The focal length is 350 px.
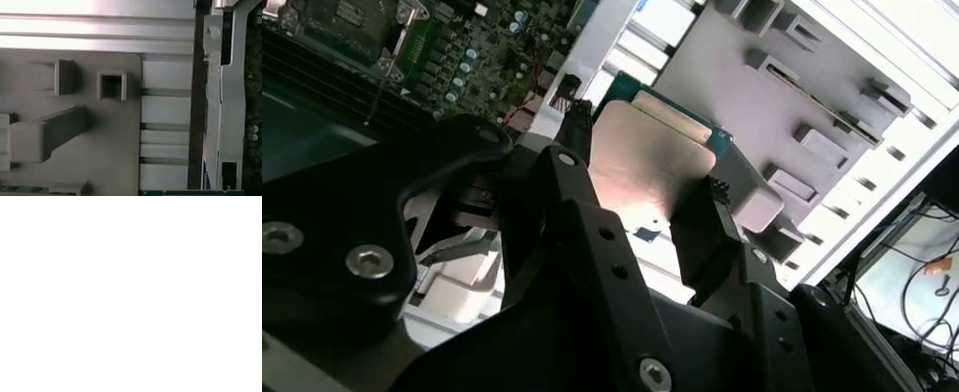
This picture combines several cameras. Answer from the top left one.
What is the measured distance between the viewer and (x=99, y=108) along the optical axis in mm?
404

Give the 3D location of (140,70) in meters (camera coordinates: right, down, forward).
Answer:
(0.011, -0.031, 0.396)

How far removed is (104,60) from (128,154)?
11.0cm

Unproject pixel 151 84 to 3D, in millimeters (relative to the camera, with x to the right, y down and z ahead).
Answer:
(24, -15, 400)

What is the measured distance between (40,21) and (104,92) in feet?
0.39

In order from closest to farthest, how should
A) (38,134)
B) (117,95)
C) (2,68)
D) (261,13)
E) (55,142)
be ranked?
(38,134), (55,142), (261,13), (117,95), (2,68)

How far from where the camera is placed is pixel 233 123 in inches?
8.71

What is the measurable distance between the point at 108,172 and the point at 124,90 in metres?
0.11

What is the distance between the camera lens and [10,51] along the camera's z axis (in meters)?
0.41

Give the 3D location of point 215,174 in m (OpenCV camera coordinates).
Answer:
(0.057, 0.052, 0.231)

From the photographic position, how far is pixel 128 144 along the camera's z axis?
403 millimetres

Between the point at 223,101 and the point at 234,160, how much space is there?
0.130ft

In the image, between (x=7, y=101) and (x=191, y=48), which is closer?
(x=191, y=48)

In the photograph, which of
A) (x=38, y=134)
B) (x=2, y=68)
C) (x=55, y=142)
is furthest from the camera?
(x=2, y=68)

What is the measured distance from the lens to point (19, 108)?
41.7cm

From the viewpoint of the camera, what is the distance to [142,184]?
16.15 inches

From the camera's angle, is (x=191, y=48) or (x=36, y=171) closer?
(x=191, y=48)

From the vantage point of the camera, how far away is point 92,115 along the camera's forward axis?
1.332ft

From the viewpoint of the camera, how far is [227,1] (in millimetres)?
220

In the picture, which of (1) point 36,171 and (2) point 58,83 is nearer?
(2) point 58,83

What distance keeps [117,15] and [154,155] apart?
16.6 cm

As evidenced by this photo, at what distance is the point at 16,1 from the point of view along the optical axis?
1.362 feet

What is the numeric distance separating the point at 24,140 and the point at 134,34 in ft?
0.61
